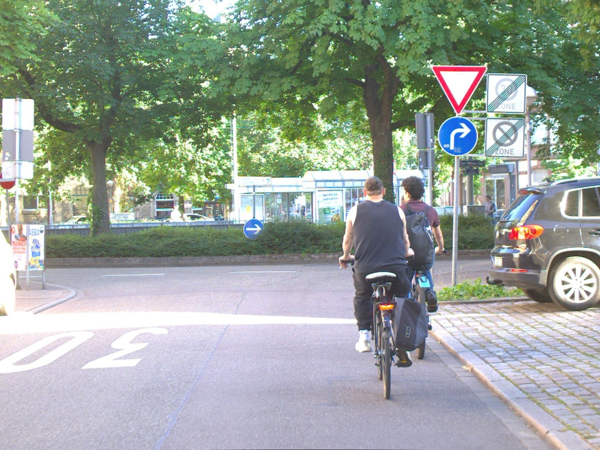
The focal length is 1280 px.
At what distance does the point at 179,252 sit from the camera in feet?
120

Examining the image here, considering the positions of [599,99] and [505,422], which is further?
[599,99]

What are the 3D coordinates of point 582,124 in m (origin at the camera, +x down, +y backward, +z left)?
(-3.01, -38.57, -8.51)

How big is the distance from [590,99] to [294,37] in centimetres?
1040

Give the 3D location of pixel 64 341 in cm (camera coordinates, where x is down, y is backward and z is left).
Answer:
(135, -1500, 274)

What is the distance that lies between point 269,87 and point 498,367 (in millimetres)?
23549

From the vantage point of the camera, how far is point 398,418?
917 cm

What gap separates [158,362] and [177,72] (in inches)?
1000

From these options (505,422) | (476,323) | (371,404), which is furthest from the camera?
(476,323)

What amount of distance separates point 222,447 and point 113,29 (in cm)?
2949

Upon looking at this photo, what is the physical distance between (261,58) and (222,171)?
138ft

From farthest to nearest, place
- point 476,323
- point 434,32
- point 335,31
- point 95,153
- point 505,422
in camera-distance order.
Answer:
1. point 95,153
2. point 335,31
3. point 434,32
4. point 476,323
5. point 505,422

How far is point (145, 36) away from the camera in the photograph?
35612 mm

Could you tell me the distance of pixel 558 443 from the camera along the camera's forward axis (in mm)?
8194

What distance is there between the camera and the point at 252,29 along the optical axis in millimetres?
38145

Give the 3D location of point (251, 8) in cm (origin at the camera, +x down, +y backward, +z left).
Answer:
(-608, -3628, 137)

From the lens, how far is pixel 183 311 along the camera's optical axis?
60.5ft

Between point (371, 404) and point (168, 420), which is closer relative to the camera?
point (168, 420)

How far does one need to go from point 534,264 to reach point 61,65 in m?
23.1

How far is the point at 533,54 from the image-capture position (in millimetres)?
39857

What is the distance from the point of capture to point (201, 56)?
1382 inches

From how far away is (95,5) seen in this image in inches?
1470

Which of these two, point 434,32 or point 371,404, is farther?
point 434,32
